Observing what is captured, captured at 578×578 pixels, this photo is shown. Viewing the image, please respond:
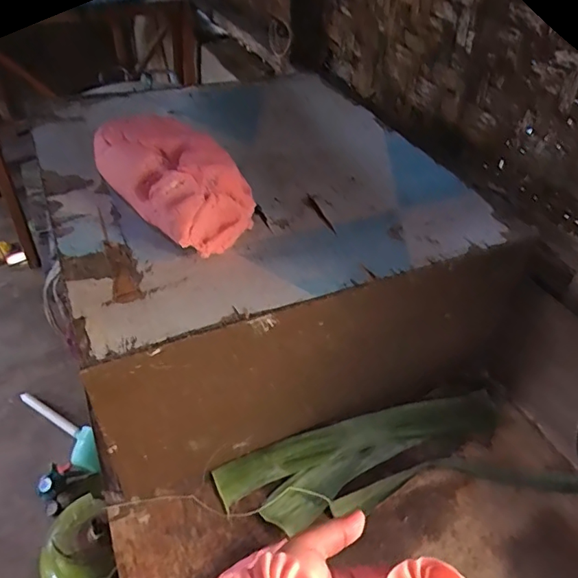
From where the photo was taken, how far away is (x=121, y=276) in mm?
501

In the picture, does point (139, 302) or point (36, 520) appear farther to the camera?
point (36, 520)

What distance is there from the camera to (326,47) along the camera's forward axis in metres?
1.26

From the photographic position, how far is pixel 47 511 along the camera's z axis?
1278 millimetres

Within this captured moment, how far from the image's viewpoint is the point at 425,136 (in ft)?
3.25

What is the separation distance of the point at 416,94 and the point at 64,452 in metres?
1.28

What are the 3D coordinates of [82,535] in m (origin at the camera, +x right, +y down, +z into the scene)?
(-0.437, 0.523, 1.058)

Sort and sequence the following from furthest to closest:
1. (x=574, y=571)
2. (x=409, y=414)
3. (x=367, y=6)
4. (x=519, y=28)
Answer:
1. (x=367, y=6)
2. (x=519, y=28)
3. (x=409, y=414)
4. (x=574, y=571)

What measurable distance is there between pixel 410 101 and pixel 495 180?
26.6cm

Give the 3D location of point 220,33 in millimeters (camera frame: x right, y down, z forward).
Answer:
(-252, -942, 1845)

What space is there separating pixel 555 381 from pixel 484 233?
0.24 metres

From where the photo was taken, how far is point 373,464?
24.29 inches

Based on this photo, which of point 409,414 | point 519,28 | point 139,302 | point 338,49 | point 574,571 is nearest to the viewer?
point 139,302

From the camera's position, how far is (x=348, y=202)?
63.7cm

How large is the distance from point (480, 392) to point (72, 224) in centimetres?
57.7

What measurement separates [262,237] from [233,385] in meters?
0.17

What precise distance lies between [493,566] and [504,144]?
63.9cm

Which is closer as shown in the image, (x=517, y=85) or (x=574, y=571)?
(x=574, y=571)

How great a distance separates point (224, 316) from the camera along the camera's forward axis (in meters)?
0.47

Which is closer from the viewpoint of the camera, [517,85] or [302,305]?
[302,305]

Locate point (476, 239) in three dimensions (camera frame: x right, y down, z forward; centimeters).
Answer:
(22.0, -5.8, 58.6)

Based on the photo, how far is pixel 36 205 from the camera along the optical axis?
5.199 feet

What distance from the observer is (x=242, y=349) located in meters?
0.49
